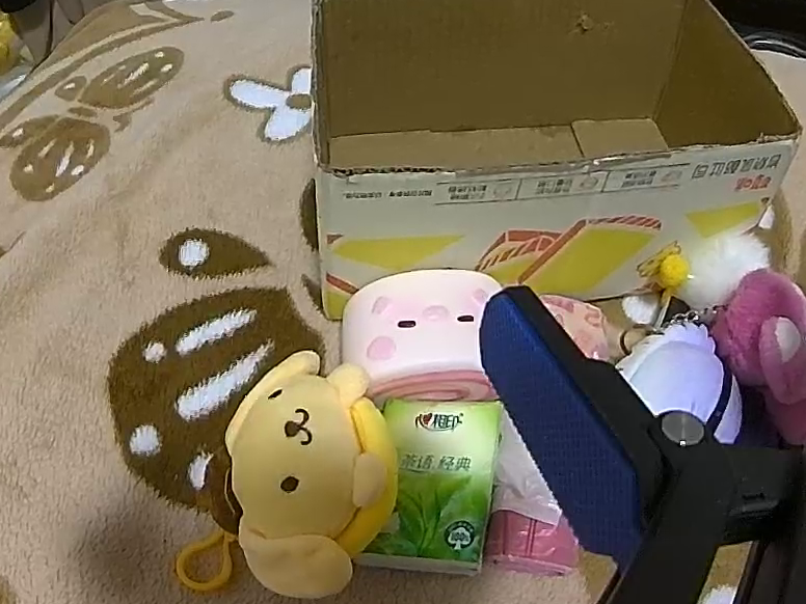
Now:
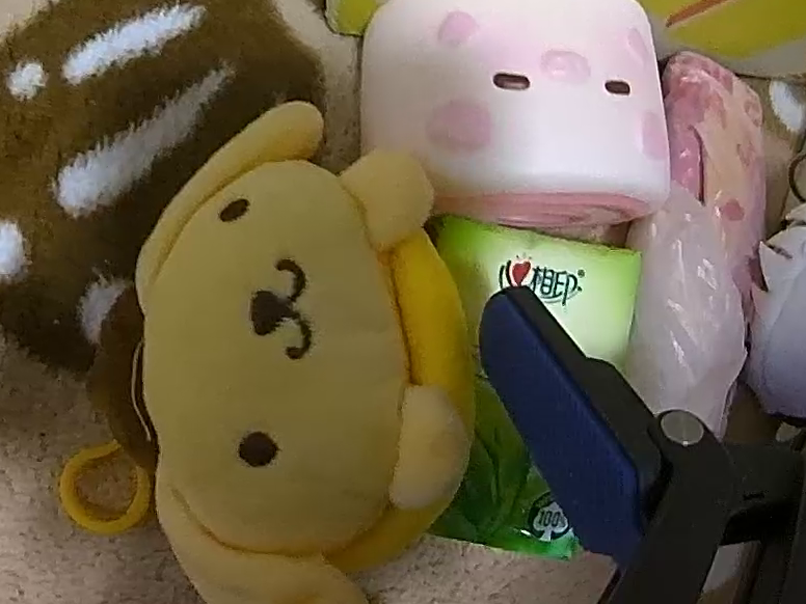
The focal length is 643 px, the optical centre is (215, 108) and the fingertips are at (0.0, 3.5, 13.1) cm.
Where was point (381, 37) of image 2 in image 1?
[349, 317]
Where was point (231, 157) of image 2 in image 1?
[270, 377]
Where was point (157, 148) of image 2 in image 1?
[231, 385]
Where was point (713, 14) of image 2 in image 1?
[545, 270]
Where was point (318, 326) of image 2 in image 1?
[315, 432]
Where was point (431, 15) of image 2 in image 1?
[369, 300]
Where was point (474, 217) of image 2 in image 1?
[396, 395]
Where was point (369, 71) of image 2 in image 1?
[345, 336]
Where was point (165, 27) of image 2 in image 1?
[234, 322]
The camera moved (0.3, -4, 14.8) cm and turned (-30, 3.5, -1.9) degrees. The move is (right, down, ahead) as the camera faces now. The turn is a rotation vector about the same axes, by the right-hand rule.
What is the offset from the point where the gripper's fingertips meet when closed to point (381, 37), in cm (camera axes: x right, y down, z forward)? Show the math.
Match in image 1: (349, 317)
Lens distortion: too large to triangulate
Depth ≈ 14.8 cm
Right of the camera = (x - centre x) × depth / focal length = (381 - 215) × 14.8 / 643 = 3.8 cm
Down from the camera = (y - centre y) × depth / focal length = (37 - 108) × 14.8 / 643 = -1.6 cm
Offset = (right, down, depth) - fingertips = (3.8, -1.6, 14.8) - (0.0, 3.5, 13.1) = (3.8, -5.1, 1.7) cm
Between the fingers? no
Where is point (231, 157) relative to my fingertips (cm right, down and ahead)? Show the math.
Match in image 1: (270, 377)
Lens distortion: too large to triangulate
Depth ≈ 13.8 cm
Right of the camera = (x - centre x) × depth / focal length = (231 - 215) × 13.8 / 643 = 0.3 cm
Down from the camera = (y - centre y) × depth / focal length = (157 - 108) × 13.8 / 643 = 1.1 cm
Offset = (right, down, depth) - fingertips = (0.3, 1.1, 13.8) - (0.0, 3.5, 13.1) = (0.3, -2.4, 0.7) cm
Between the fingers? no
